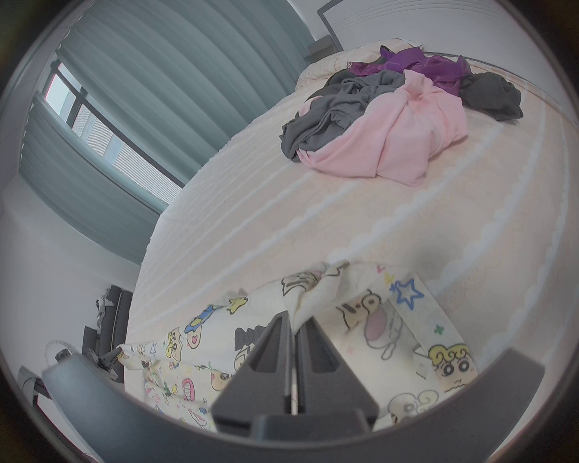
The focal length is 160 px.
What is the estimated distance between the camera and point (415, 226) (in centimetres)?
12.9

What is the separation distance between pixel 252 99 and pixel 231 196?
1.261 meters

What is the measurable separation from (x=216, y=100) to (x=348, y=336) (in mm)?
1611

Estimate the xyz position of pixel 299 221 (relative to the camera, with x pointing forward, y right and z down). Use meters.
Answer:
(0.215, 0.015, -0.014)

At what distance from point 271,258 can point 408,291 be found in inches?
6.37

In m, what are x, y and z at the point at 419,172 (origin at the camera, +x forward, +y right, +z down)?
(0.136, 0.147, -0.066)

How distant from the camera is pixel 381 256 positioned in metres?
0.136

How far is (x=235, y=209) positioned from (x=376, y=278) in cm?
30.4

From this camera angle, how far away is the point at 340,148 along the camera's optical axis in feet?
0.598

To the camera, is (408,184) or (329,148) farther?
(329,148)

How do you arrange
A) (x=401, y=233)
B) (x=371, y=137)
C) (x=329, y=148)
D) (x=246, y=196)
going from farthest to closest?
(x=246, y=196) → (x=329, y=148) → (x=371, y=137) → (x=401, y=233)

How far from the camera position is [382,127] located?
148 millimetres

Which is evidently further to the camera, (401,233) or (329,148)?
(329,148)

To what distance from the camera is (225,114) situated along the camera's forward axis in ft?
3.587

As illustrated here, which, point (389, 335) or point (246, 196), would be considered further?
point (246, 196)

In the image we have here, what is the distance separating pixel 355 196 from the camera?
186mm

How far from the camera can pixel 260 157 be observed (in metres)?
0.425

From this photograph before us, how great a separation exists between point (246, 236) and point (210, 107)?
1417 mm

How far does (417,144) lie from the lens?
126 mm

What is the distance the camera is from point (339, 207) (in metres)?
0.191

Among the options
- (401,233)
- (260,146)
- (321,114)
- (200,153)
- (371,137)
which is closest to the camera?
(401,233)

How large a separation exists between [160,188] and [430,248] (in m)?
2.035

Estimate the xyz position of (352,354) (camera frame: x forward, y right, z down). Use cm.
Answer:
(10.5, 5.4, 10.4)
